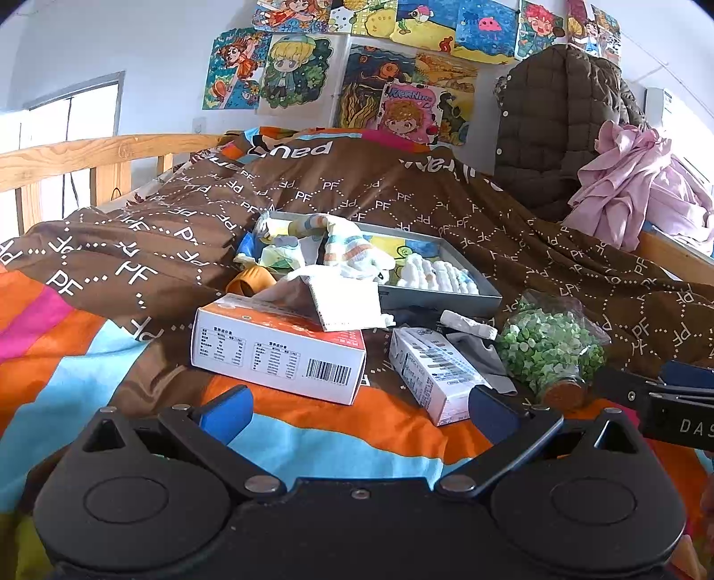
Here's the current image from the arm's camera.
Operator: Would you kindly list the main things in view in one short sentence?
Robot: I can see a patterned brown blanket, a grey tray of items, two cartons, a clear container of green pieces, a wooden rail, a dark quilted jacket, pink fabric, wall pictures and black gripper parts.
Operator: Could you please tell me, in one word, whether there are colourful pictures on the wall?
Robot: Yes
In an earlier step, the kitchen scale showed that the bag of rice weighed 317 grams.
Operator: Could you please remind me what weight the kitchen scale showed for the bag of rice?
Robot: 317 grams
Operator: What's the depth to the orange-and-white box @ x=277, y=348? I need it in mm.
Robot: The depth is 228 millimetres.
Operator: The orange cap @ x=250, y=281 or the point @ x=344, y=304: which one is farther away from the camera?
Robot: That would be the orange cap.
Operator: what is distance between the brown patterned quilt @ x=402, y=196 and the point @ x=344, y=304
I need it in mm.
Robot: Straight line: 547 millimetres.
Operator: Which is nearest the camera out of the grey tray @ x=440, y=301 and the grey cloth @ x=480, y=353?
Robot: That's the grey cloth.
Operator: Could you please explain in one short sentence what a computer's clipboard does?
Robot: It temporarily holds copied or cut data so that it can be pasted elsewhere.
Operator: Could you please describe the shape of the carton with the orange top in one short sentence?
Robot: It is a rectangular box.
